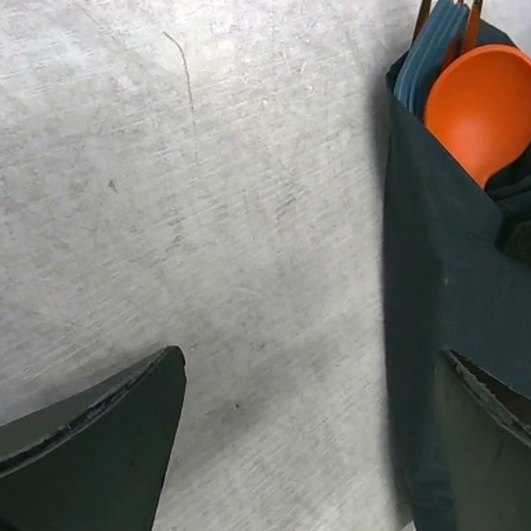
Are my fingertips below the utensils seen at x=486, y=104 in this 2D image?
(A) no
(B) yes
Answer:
B
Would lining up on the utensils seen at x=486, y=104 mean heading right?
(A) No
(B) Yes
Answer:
B
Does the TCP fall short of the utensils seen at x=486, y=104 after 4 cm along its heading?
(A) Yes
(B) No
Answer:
A
